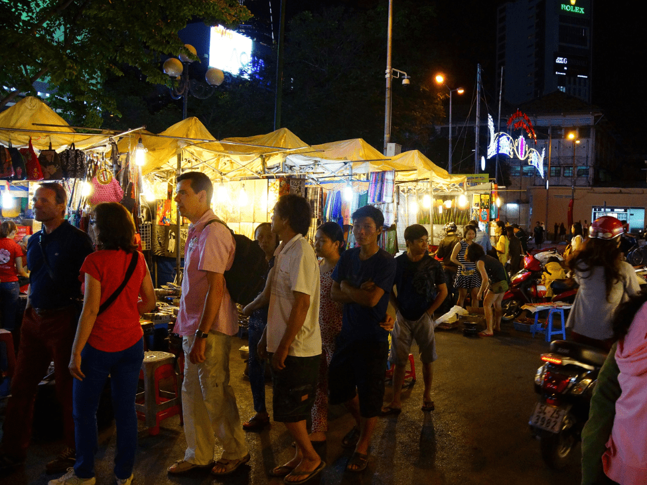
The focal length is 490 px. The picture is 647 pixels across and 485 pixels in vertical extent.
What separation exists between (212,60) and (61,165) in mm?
16823

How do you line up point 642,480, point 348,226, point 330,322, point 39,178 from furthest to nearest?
point 348,226, point 39,178, point 330,322, point 642,480

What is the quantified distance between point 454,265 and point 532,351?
3362 millimetres

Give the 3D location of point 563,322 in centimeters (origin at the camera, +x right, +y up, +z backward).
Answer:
(434, -145, -889)

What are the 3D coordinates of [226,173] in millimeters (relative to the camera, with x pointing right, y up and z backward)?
(-2176, 1550, -11047)

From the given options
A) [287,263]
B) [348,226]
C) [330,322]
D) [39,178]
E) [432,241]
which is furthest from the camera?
[432,241]

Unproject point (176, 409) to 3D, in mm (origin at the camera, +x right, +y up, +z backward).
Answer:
(-1450, -1653, -4863)

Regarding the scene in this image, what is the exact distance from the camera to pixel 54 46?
24.9 feet

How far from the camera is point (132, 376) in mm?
3354

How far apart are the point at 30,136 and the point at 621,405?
7.99m

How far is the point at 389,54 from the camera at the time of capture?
1609cm

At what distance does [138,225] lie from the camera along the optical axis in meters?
8.01

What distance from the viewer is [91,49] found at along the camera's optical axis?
344 inches

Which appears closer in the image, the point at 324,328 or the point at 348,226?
the point at 324,328

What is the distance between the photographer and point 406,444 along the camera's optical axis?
4.40 meters

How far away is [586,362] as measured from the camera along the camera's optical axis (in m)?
3.75

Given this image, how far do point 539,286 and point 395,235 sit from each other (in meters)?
3.27

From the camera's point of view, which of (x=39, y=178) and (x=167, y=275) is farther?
(x=167, y=275)

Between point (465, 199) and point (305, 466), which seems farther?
point (465, 199)

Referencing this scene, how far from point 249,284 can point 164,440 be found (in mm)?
1859

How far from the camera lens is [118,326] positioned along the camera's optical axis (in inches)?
128

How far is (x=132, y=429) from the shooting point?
11.1ft

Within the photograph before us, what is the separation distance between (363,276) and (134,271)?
179 cm
